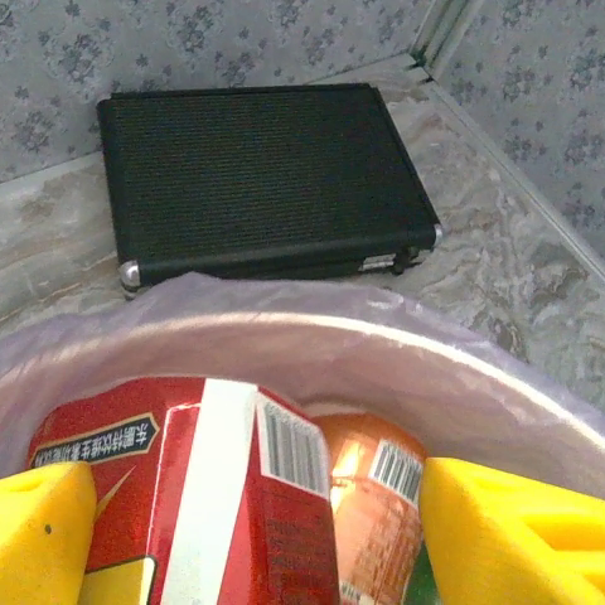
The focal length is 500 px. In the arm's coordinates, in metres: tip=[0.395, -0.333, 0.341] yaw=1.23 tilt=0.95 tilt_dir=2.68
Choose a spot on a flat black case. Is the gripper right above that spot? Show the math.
Flat black case: pixel (267, 177)
Spot straight below the gripper: (185, 549)
Error right in the picture ~ 0.053 m
Error up in the picture ~ 0.304 m
Picture right, in the arm's axes = (cos(yaw), sin(yaw)) = (cos(1.23), sin(1.23)) = (0.334, 0.942)
Picture up, in the arm's axes = (-sin(yaw), cos(yaw)) = (-0.942, 0.334)
Move = error right * picture right + error up * picture up = 0.053 * (0.334, 0.942) + 0.304 * (-0.942, 0.334) = (-0.269, 0.151) m
Goal = tip + move = (0.395, -0.333) + (-0.269, 0.151) = (0.126, -0.182) m
Length of the move = sqrt((-0.269)**2 + 0.151**2) = 0.308 m
Lined up (within 0.02 m)? 0.308 >= 0.02, so no
